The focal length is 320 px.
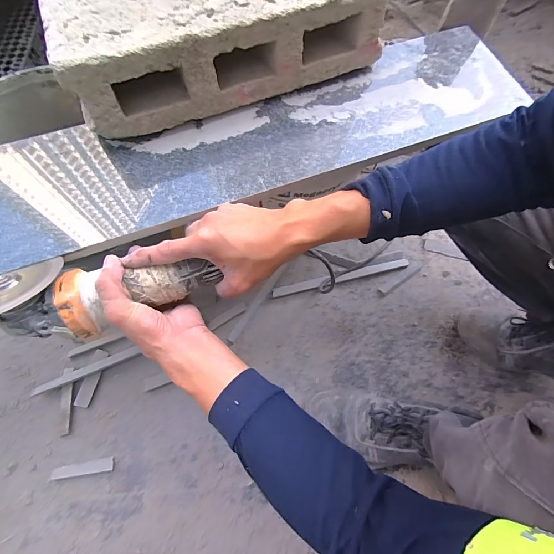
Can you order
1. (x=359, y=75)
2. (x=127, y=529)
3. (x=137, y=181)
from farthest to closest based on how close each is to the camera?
(x=127, y=529), (x=359, y=75), (x=137, y=181)

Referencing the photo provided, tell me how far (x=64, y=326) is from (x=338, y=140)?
386 millimetres

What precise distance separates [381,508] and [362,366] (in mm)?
400

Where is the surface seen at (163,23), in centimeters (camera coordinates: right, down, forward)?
(-12.1, -27.1, 34.2)

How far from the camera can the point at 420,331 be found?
2.208ft

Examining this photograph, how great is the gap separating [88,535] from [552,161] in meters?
0.795

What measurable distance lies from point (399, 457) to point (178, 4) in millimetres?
700

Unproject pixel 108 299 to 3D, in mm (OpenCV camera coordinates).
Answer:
(-168, 22, 319)

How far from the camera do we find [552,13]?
1.091m

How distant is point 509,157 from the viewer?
0.884ft

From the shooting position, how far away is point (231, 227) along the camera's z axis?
0.329 m

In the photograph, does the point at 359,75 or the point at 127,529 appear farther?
the point at 127,529

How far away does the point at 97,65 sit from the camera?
1.049 feet

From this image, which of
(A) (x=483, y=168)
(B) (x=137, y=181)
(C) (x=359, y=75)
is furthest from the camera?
(C) (x=359, y=75)

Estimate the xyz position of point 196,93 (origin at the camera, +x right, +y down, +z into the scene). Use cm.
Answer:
(-9.6, -21.8, 38.0)

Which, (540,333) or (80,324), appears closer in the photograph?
(80,324)

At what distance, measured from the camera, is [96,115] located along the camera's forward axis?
35.6 centimetres

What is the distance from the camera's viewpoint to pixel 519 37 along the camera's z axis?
1029 millimetres

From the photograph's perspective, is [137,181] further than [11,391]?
No

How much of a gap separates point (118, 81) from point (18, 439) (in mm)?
637

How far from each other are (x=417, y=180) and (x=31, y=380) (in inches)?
29.63

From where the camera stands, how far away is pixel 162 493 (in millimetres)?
556

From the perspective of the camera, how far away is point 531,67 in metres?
0.975
